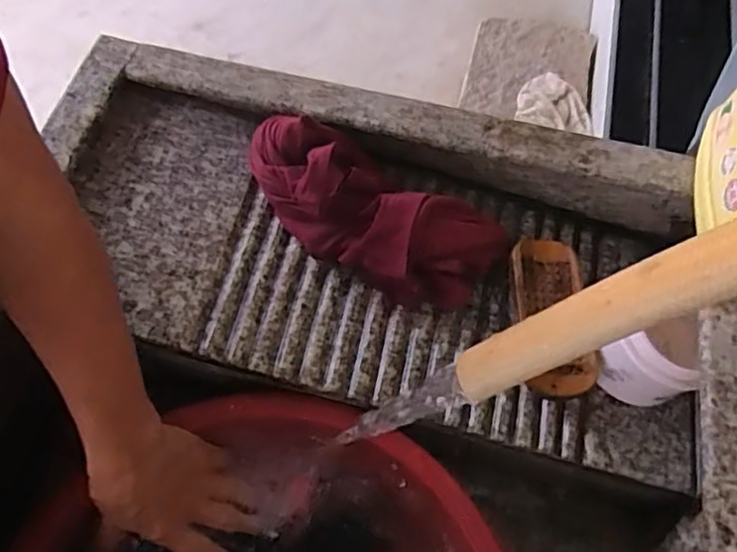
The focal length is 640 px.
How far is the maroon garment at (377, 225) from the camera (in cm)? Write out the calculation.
Edges: (249, 149), (483, 281)
Physical size ≈ 22.1 cm
Size in the image = √((483 − 249)² + (281 − 149)²) = 269 px
Depth = focal length × physical size ÷ size in the image = 640 × 22.1 ÷ 269 = 52.6 cm
